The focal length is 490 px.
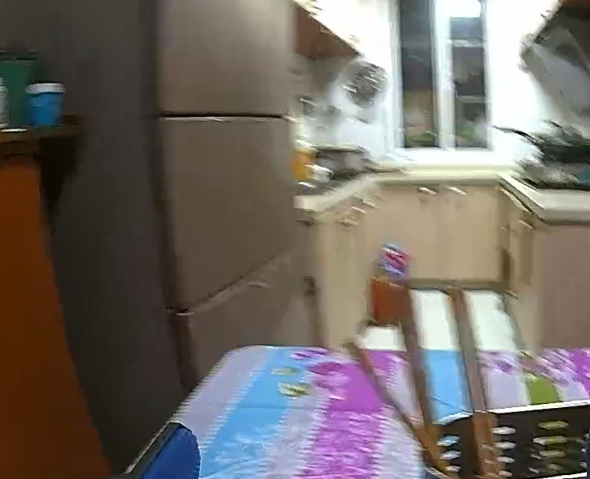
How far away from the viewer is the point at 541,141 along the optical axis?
7.038ft

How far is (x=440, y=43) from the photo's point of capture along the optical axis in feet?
11.031

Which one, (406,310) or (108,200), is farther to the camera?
(108,200)

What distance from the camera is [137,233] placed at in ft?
2.917

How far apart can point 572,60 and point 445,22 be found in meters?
1.435

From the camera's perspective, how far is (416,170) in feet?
10.707

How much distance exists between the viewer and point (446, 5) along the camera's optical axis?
10.757 feet

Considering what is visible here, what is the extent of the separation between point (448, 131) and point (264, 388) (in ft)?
10.689

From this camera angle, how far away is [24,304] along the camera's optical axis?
0.805 meters

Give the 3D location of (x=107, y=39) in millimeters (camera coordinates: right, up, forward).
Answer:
(-377, 387, 845)

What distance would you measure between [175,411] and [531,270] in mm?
1466

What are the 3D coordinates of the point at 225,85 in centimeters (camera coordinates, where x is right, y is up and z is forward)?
(-15.4, 32.2, 98.5)

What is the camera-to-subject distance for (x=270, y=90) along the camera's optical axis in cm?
117.3

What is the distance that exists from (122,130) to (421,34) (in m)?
3.133

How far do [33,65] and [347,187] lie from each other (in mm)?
1977

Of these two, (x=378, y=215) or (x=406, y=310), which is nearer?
(x=406, y=310)

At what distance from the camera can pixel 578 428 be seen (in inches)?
10.80

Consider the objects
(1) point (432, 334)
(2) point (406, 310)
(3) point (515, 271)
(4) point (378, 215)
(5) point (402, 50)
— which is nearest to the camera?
(2) point (406, 310)

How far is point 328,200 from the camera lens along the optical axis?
2.079 m

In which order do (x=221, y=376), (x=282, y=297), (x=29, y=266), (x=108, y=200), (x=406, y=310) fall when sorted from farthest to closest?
(x=282, y=297) > (x=108, y=200) > (x=29, y=266) > (x=221, y=376) > (x=406, y=310)

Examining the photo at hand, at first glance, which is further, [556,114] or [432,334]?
[556,114]

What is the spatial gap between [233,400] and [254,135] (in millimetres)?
668

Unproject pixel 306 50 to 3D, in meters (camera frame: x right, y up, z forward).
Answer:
(0.040, 1.281, 3.130)
